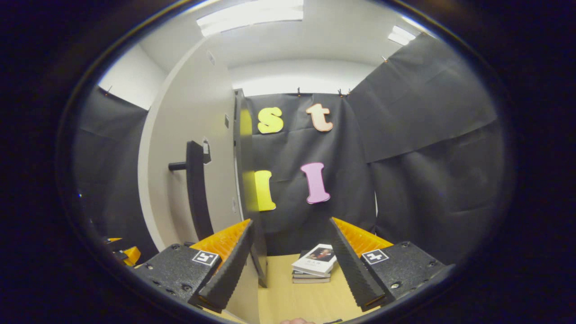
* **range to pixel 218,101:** 275 mm
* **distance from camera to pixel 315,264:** 429 mm
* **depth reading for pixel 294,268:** 424 mm
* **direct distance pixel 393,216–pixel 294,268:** 651 mm
